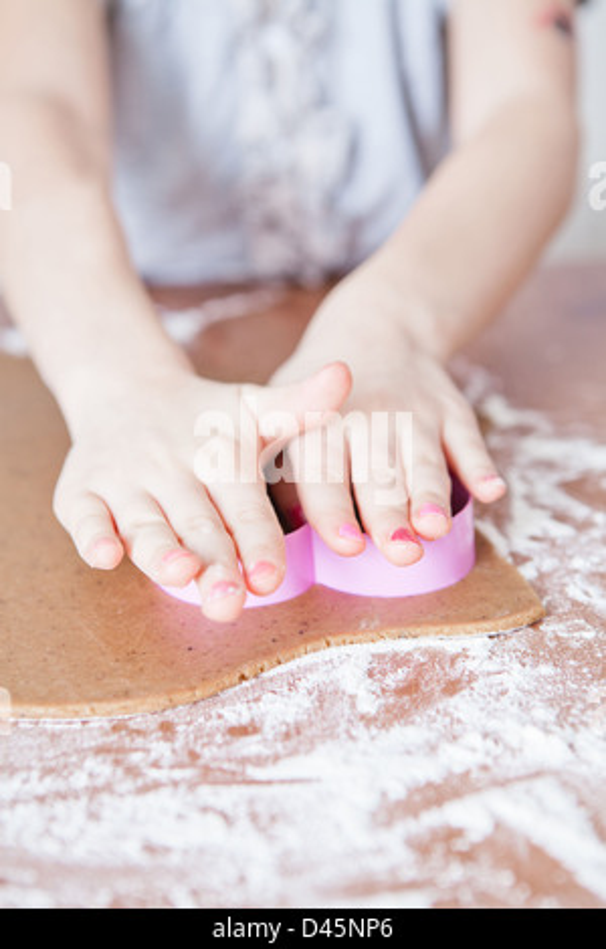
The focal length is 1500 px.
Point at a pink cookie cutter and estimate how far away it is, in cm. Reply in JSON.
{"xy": [370, 564], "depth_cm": 47.6}
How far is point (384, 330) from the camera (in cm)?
56.5
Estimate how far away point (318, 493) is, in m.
0.492
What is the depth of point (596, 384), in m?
0.641
